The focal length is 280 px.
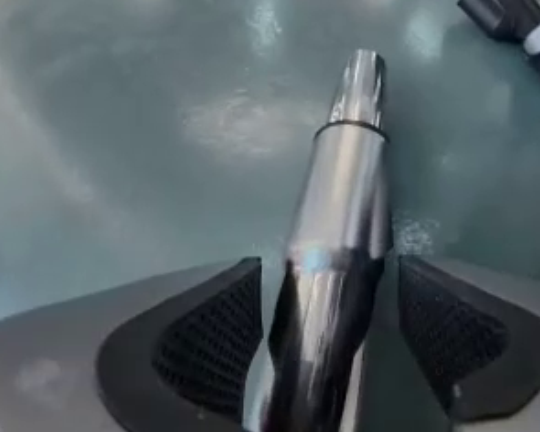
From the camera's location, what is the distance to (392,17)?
241mm

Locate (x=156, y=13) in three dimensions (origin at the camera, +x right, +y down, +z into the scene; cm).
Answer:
(-13.4, -20.4, 24.5)

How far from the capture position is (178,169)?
164 mm

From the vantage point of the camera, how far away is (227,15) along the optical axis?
0.785 feet

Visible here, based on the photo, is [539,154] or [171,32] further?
[171,32]

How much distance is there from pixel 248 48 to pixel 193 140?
0.351 feet

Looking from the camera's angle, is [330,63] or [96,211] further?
[330,63]

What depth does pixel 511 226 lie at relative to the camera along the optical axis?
13.7 centimetres

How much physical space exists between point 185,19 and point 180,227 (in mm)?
223

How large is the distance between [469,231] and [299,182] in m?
0.104

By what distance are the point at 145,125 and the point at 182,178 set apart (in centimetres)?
5.3

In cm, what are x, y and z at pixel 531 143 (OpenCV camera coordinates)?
(20.8, -4.4, 15.9)

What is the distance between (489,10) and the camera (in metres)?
0.203

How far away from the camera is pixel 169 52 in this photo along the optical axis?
0.700 feet

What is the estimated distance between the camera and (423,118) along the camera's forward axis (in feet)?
0.573

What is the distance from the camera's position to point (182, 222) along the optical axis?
150 millimetres

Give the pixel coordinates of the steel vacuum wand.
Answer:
[354, 151]
